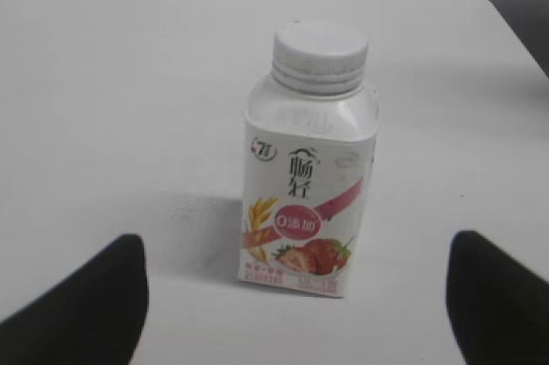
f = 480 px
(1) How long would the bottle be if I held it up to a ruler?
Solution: 5.1 inches
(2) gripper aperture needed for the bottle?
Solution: 2.2 inches
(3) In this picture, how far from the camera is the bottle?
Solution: 8.2 inches
